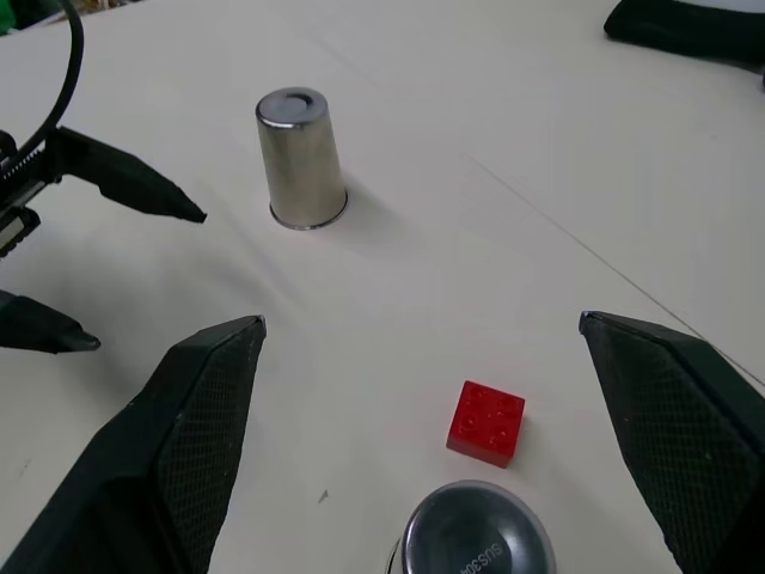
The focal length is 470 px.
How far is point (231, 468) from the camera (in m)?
0.08
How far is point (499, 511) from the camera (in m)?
0.15
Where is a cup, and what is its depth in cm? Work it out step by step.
Location: (477, 536)
Endpoints: (407, 527), (543, 527)
Size in the image = 543 − 407 = 136 px
True size ≈ 4.4 cm
Distance from the camera = focal length × true size ÷ size in the image = 470 × 4.4 ÷ 136 = 15.2 cm
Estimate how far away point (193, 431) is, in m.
0.07
